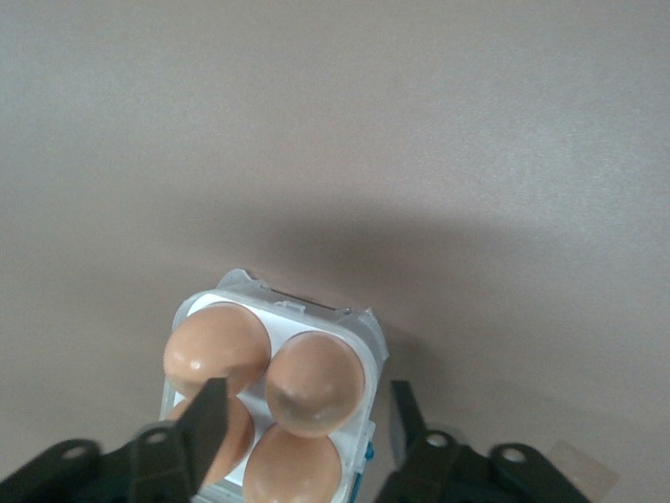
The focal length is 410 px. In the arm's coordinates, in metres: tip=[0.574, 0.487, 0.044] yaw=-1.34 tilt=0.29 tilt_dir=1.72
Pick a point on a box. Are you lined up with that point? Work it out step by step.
Box: at (258, 409)
Where the gripper would land: (310, 400)
Offset right in the picture ≈ -0.031 m
Offset up in the picture ≈ -0.015 m
Picture right, in the arm's axes = (cos(yaw), sin(yaw)) = (cos(-1.34), sin(-1.34)) = (0.229, -0.973)
Picture up, in the arm's axes = (-sin(yaw), cos(yaw)) = (0.973, 0.229)
Move = offset right × picture right + offset up × picture up = -0.031 × (0.229, -0.973) + (-0.015) × (0.973, 0.229) = (-0.022, 0.027) m
New position = tip + move = (0.574, 0.487) + (-0.022, 0.027) = (0.552, 0.514) m
Distance to move = √((-0.022)² + 0.027²) = 0.035 m
Lined up (within 0.02 m)? 0.035 ≥ 0.02, so no
